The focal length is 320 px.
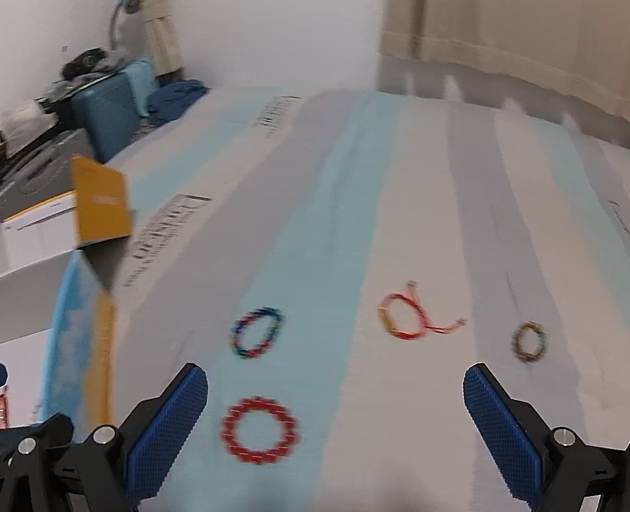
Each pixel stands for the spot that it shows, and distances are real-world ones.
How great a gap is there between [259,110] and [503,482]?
1.073m

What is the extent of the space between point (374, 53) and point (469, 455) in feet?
3.799

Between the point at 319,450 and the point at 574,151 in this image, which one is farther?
the point at 574,151

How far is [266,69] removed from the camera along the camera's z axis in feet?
3.546

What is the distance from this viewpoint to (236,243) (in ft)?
1.652

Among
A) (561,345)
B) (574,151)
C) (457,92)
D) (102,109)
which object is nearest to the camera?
(561,345)

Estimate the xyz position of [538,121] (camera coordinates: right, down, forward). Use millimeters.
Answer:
(750, -481, 835)

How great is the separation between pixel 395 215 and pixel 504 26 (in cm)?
77.8

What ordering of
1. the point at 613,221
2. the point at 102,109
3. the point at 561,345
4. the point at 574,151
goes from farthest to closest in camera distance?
1. the point at 102,109
2. the point at 574,151
3. the point at 613,221
4. the point at 561,345

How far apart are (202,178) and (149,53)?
80.4 cm

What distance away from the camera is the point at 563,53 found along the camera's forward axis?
2.075ft

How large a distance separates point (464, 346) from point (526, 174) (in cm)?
56.1

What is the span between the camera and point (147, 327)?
1.243 ft

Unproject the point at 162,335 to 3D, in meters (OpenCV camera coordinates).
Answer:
(-0.196, 0.098, 0.370)

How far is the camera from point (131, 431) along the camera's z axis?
0.213 ft

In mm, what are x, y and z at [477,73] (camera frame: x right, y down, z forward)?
(553, -656, 894)

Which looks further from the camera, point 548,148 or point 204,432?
point 548,148

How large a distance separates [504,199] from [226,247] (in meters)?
0.541

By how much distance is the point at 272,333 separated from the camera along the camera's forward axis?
370 millimetres

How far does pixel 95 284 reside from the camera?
356 mm

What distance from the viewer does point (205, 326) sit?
0.381 m

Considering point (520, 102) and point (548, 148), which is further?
point (520, 102)

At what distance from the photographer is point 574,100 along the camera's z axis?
2.610 ft
